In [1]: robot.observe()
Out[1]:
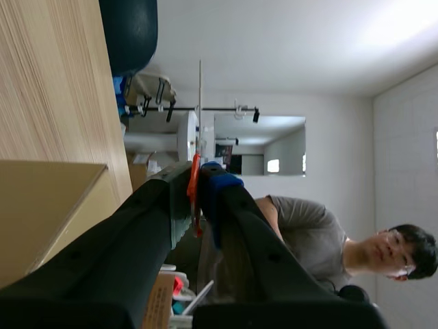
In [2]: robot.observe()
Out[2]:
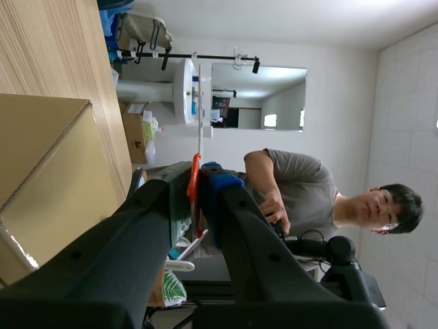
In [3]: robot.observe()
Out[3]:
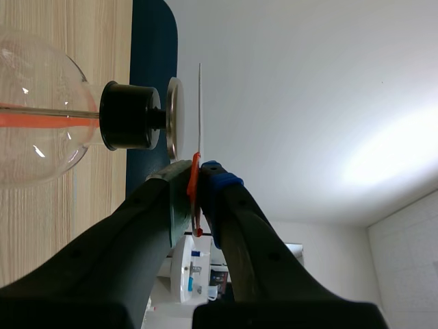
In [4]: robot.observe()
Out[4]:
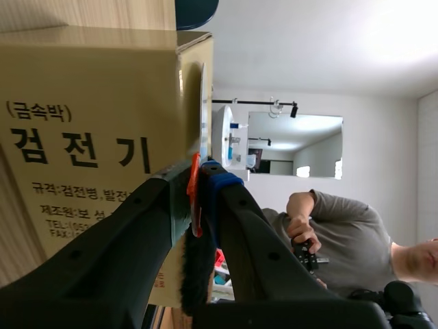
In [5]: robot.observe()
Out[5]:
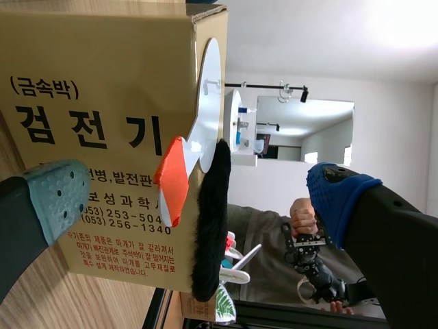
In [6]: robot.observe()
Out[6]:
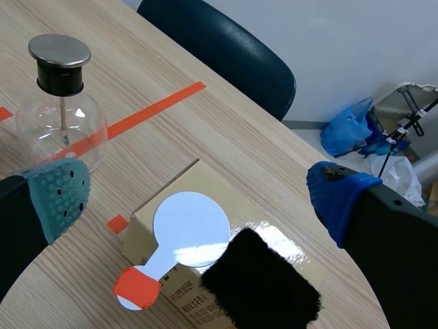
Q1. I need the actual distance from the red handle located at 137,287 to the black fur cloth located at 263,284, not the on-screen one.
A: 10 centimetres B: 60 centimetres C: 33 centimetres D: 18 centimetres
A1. A: 10 centimetres

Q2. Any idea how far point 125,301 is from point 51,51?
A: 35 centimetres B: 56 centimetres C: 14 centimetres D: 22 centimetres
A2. D: 22 centimetres

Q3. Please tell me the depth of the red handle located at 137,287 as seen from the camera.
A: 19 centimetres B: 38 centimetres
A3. A: 19 centimetres

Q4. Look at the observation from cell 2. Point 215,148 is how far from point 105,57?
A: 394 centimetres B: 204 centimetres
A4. B: 204 centimetres

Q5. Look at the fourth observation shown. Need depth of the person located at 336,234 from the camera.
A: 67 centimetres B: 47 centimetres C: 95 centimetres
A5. C: 95 centimetres

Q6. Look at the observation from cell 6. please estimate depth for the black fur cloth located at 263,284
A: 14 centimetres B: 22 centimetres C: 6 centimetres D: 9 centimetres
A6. B: 22 centimetres

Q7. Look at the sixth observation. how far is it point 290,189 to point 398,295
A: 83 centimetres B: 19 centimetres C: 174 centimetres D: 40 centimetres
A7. D: 40 centimetres

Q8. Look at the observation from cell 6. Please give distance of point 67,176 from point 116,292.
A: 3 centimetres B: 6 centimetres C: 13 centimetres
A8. C: 13 centimetres

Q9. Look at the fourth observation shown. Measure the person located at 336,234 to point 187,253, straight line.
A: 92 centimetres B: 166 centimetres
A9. A: 92 centimetres

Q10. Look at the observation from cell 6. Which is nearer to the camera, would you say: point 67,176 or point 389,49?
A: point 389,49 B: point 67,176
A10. B: point 67,176

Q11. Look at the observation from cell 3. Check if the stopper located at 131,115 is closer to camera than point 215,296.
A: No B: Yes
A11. B: Yes

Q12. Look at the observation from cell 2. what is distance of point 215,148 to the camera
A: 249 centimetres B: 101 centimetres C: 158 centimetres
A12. A: 249 centimetres

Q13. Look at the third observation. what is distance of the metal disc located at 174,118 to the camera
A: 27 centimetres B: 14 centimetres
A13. B: 14 centimetres

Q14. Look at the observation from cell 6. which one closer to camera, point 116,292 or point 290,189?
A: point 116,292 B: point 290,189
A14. A: point 116,292

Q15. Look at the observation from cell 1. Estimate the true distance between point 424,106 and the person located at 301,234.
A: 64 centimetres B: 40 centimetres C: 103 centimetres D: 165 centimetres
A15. D: 165 centimetres

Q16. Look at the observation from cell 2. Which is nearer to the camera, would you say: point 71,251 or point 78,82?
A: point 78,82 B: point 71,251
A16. B: point 71,251

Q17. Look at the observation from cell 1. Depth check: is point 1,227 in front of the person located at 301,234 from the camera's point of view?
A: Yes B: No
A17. A: Yes

